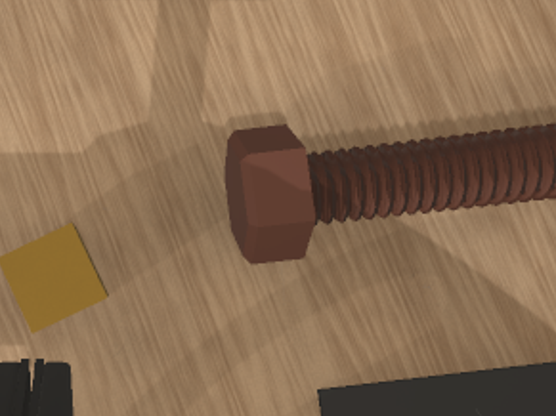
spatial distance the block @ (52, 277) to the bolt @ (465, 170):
4.2 inches.
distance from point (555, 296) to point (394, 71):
3.0 inches.
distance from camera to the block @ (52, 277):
7.0 inches.
